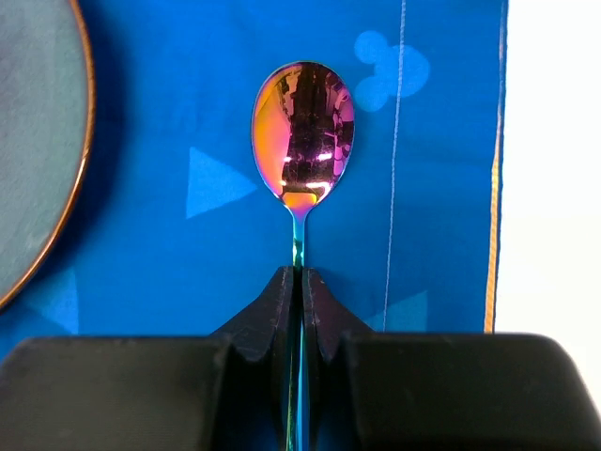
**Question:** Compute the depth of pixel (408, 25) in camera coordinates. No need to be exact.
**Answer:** about 159 millimetres

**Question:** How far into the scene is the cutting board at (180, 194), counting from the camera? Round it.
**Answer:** not in this picture

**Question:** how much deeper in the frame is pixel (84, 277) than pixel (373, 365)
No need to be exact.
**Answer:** about 131 millimetres

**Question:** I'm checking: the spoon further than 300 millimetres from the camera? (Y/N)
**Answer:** N

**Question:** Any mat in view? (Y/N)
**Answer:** Y

